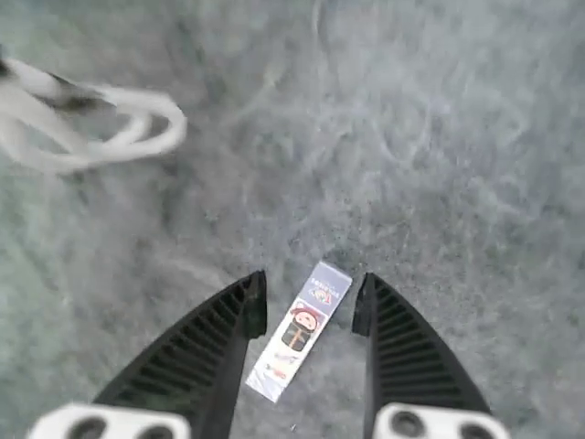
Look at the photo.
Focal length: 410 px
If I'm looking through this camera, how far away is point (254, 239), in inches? 7.2 in.
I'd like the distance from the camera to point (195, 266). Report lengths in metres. 0.187 m.
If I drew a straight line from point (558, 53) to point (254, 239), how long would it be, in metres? 0.150 m.
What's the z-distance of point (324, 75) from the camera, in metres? 0.180 m.
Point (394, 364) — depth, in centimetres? 9.4 cm.
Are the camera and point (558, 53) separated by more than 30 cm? No.
